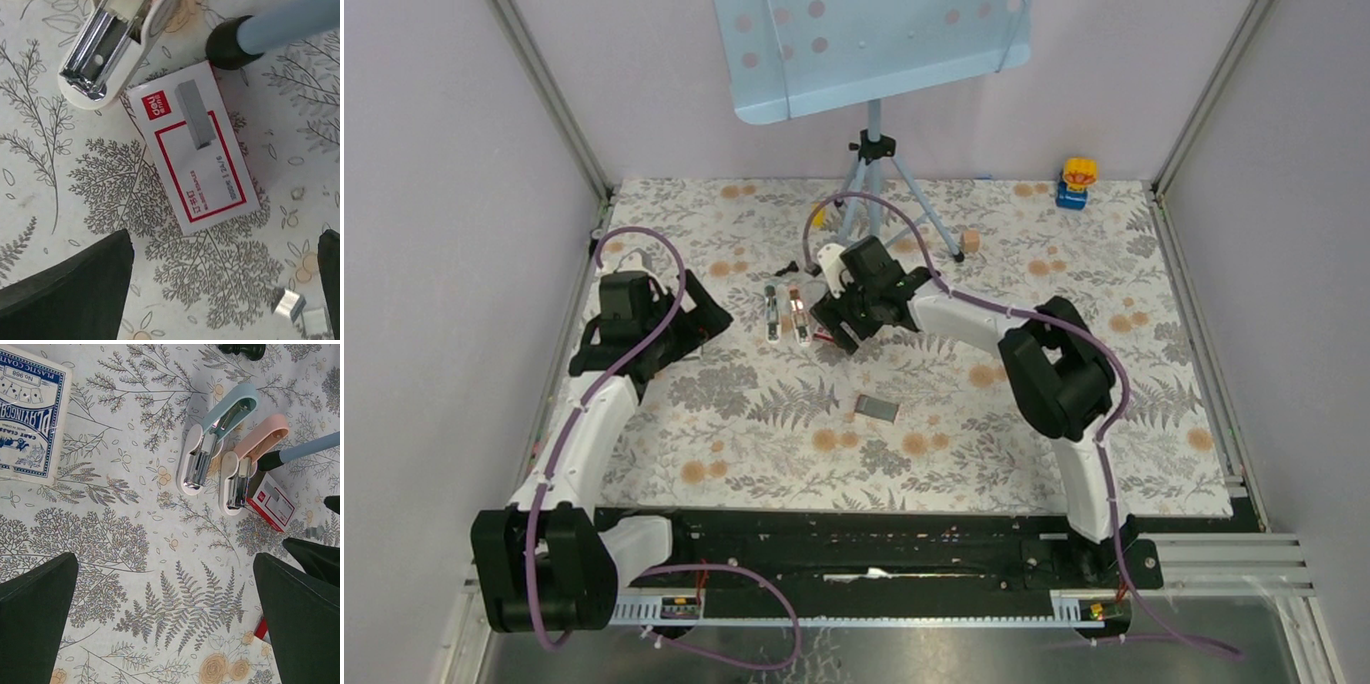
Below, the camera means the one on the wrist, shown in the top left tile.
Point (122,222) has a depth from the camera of 19.1 cm.
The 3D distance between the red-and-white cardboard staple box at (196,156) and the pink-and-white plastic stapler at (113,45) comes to 5.6 cm.
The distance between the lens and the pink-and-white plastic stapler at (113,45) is 16.3 cm.
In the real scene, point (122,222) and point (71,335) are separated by 9.7 cm, point to point.
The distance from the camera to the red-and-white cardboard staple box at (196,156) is 16.6 cm.
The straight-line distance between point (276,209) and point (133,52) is 9.6 cm.
